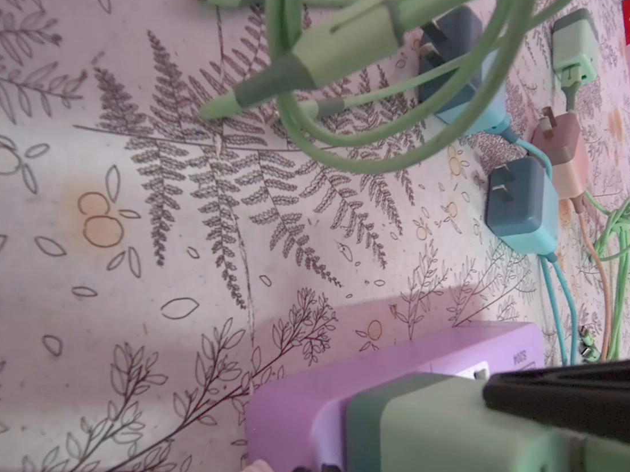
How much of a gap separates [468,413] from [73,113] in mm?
115

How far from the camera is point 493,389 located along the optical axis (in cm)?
8.4

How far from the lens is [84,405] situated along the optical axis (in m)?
0.089

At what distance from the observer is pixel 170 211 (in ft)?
0.359

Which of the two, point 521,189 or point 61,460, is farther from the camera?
point 521,189

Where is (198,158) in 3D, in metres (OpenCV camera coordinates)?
(-0.035, -0.021, 0.118)

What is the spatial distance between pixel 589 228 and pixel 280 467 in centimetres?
40.1

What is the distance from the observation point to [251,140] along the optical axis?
0.131 metres

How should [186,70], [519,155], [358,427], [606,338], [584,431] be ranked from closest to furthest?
1. [584,431]
2. [358,427]
3. [186,70]
4. [519,155]
5. [606,338]

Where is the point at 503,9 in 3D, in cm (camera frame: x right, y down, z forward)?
(3.5, -3.9, 7.3)

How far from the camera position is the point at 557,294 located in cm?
30.4

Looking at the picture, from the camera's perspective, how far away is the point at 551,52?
35.7cm

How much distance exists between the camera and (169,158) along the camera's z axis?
4.39 inches

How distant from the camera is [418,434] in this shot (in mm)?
82

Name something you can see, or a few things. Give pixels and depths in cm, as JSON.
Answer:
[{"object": "lilac plastic power strip", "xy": [289, 412], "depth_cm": 10.1}]

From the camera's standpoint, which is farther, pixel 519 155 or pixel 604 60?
pixel 604 60

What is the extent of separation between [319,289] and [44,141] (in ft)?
0.298

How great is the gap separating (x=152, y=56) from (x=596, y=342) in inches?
16.75
